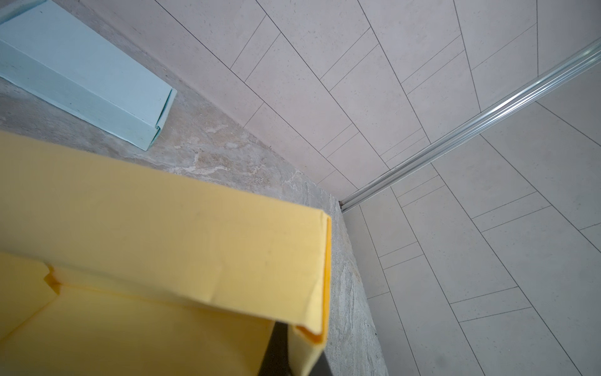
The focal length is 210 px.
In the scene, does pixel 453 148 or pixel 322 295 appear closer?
pixel 322 295

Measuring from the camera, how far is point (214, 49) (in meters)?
0.429

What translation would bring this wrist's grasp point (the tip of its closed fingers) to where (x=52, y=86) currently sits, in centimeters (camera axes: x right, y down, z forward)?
(-25.0, -16.7, 13.0)

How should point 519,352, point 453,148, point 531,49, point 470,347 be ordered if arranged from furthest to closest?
point 453,148 → point 531,49 → point 470,347 → point 519,352

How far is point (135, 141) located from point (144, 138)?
0.012 m

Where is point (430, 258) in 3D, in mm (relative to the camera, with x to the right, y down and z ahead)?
(382, 141, 570)

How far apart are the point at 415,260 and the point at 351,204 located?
0.913 ft

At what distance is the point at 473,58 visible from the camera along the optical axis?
489mm

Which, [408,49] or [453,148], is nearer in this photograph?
[408,49]

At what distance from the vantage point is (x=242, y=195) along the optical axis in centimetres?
7.7

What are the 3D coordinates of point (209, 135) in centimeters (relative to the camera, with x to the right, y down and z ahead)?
(-15.7, -12.2, 41.3)

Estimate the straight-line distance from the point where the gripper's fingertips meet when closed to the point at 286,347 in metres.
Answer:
0.025

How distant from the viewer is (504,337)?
428 millimetres

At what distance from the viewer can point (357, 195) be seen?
78.7 centimetres

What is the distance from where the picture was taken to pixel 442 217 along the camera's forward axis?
0.588 m

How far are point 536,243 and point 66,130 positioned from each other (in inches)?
32.14

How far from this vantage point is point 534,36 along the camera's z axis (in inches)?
18.37

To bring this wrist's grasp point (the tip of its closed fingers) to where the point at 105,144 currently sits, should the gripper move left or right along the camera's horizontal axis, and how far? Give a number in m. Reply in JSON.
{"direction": "left", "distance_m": 0.225}

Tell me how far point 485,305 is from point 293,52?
0.664 metres

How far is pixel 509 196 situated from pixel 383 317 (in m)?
0.421

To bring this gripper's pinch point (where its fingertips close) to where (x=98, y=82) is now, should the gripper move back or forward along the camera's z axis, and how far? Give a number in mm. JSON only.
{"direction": "forward", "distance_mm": 152}

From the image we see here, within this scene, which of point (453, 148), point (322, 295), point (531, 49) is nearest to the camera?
point (322, 295)

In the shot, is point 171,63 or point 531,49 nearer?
point 171,63

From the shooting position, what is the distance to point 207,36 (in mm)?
413

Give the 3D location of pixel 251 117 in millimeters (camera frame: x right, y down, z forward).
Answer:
(-98, -204, 542)

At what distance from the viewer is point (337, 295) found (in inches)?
18.86

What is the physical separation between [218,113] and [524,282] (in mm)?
734
